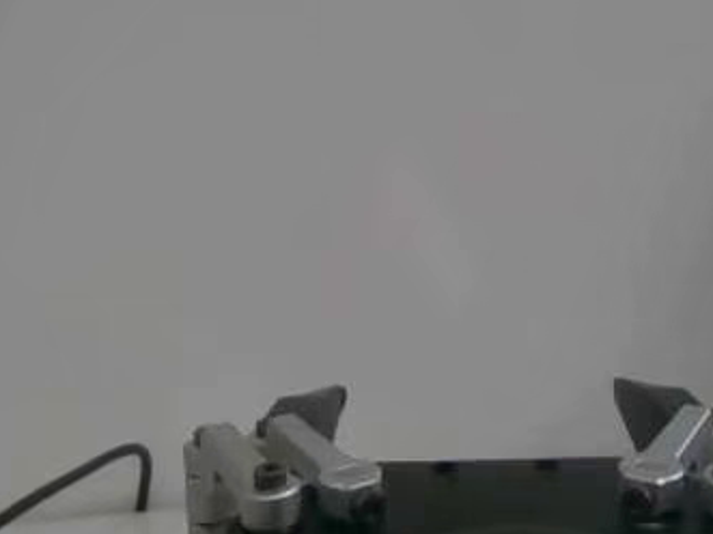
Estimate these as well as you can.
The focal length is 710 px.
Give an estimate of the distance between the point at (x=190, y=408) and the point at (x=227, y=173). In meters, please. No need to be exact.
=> 0.17
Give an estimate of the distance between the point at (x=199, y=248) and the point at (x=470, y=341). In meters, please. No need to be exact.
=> 0.21
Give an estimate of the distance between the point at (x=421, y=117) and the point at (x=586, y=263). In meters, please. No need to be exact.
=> 0.17
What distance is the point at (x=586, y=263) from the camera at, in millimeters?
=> 520
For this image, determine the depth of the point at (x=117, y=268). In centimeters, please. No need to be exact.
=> 52
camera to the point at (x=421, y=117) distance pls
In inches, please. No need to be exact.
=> 20
